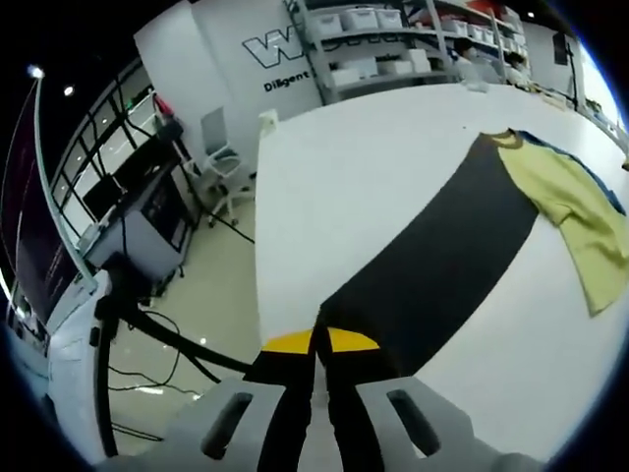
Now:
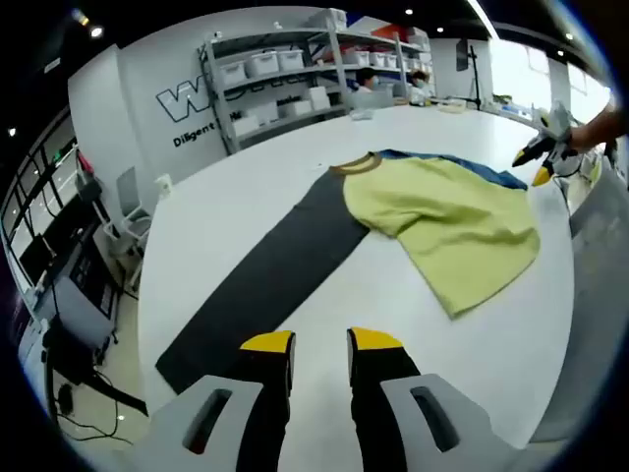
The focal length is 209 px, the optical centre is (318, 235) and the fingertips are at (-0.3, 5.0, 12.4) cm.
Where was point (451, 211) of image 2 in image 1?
[590, 217]
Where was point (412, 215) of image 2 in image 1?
[566, 209]
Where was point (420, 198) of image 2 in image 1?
[571, 194]
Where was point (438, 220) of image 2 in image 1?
[581, 221]
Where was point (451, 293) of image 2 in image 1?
[594, 292]
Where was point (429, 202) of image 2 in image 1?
[576, 201]
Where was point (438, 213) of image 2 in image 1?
[583, 215]
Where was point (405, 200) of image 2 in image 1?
[559, 192]
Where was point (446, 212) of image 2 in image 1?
[587, 216]
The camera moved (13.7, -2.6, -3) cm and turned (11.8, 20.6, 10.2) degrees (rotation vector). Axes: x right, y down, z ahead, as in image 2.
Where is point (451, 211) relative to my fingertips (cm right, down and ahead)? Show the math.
Match in image 1: (590, 217)
Lens distortion: too large to triangulate
Depth by eye ≈ 24.7 cm
Right of the camera ≈ 18.5 cm
Down from the camera ≈ -3.3 cm
Offset = (right, down, depth) - fingertips = (18.5, -3.3, 24.7) - (-0.3, 5.0, 12.4) = (18.8, -8.3, 12.3) cm
Between the fingers? no
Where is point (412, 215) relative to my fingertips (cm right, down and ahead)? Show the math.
Match in image 1: (566, 209)
Lens distortion: too large to triangulate
Depth by eye ≈ 26.7 cm
Right of the camera ≈ 12.9 cm
Down from the camera ≈ -2.7 cm
Offset = (right, down, depth) - fingertips = (12.9, -2.7, 26.7) - (-0.3, 5.0, 12.4) = (13.2, -7.7, 14.3) cm
Between the fingers? no
